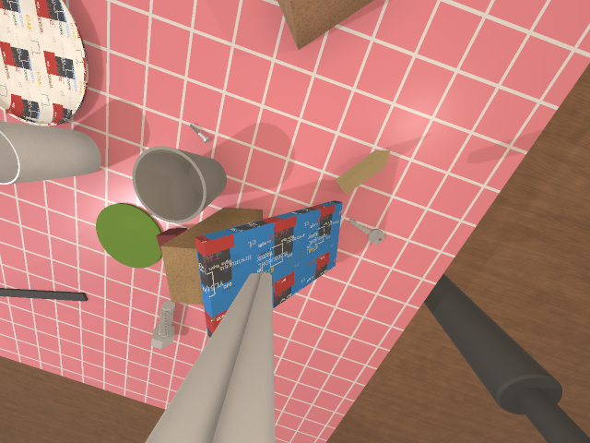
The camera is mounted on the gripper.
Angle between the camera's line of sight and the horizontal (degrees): 71
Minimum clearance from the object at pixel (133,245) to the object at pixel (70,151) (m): 0.047
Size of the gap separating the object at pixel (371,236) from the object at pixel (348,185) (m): 0.032
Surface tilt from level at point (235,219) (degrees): 90
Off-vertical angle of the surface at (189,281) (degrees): 90
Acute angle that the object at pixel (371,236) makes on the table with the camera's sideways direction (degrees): 32
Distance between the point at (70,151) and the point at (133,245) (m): 0.138
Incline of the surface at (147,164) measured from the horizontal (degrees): 81
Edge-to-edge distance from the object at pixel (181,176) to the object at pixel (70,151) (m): 0.107
